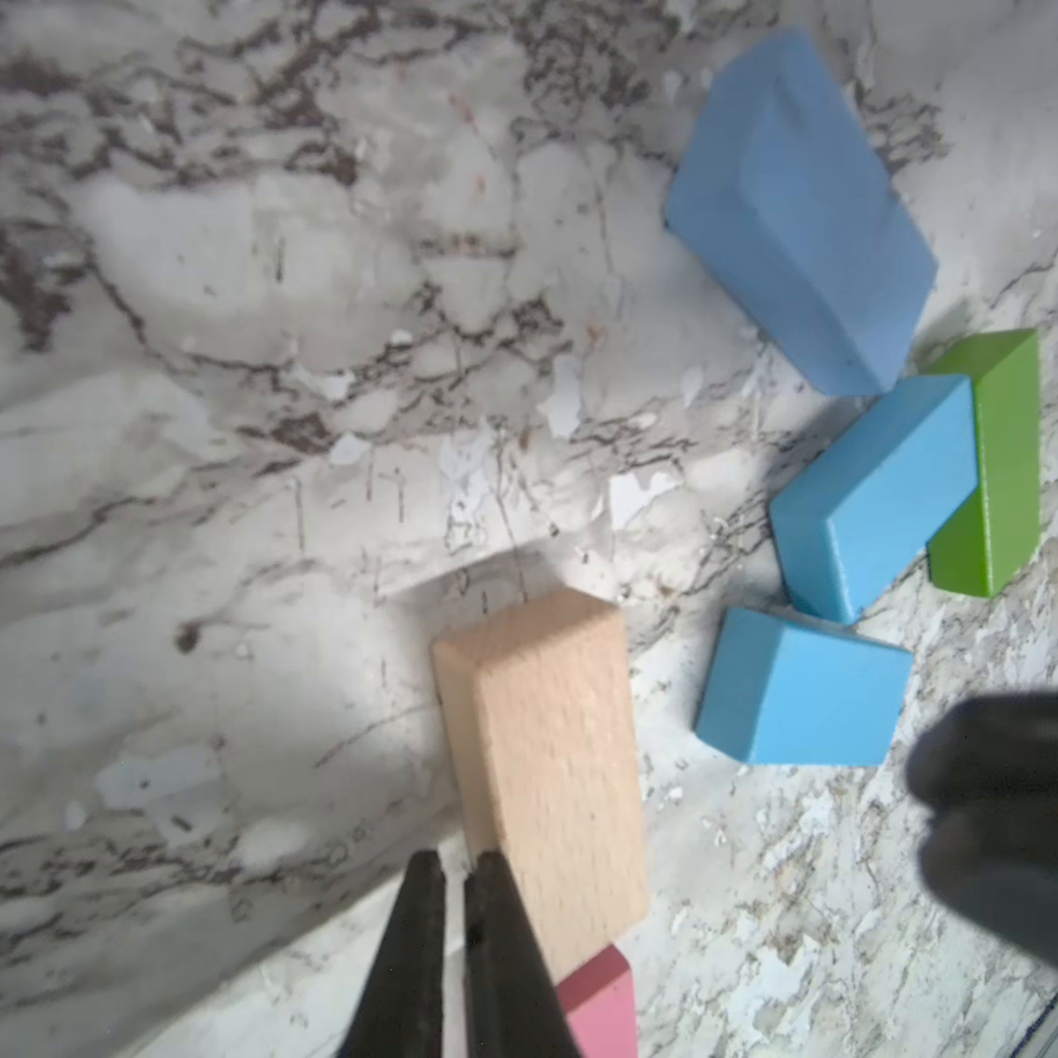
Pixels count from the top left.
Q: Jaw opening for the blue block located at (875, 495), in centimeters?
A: 3.2 centimeters.
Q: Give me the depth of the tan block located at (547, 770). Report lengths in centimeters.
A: 9.1 centimeters.
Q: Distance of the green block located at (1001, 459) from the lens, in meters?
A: 0.152 meters.
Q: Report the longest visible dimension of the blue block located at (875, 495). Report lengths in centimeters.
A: 6.2 centimeters.
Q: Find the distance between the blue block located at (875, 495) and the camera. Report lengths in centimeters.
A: 12.8 centimeters.
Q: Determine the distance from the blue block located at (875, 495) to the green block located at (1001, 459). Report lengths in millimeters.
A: 57 millimeters.
